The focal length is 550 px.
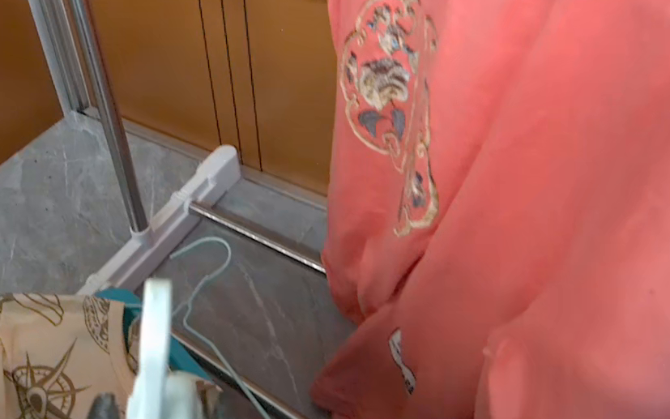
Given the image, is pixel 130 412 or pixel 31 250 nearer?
pixel 130 412

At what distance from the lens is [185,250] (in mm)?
702

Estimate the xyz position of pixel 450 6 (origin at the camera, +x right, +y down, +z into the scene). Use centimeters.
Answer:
(5.1, -8.7, 26.4)

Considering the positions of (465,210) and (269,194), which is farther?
(269,194)

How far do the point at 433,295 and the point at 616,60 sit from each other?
19.6 centimetres

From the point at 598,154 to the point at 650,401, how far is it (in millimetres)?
66

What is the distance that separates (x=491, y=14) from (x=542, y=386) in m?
0.128

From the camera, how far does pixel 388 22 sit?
366 mm

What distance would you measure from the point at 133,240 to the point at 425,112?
0.456 m

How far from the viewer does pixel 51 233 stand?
710 millimetres

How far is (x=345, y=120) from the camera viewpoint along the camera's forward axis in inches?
17.38

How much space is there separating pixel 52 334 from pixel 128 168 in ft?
0.611

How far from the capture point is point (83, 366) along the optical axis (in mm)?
464

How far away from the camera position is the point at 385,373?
20.28 inches

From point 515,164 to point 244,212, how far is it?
0.549 m

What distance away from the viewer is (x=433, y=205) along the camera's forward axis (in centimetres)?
32.8

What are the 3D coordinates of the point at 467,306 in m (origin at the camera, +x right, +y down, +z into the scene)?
(0.062, 0.044, 0.326)

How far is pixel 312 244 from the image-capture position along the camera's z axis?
72.2 centimetres

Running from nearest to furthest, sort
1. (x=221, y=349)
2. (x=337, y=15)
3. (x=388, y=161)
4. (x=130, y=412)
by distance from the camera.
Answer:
(x=130, y=412)
(x=388, y=161)
(x=337, y=15)
(x=221, y=349)

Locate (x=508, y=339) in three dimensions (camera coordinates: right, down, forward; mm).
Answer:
(62, 45, 251)

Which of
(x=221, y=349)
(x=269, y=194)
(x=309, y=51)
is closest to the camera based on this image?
(x=221, y=349)

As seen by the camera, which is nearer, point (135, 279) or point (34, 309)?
point (34, 309)

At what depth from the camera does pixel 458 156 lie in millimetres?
290
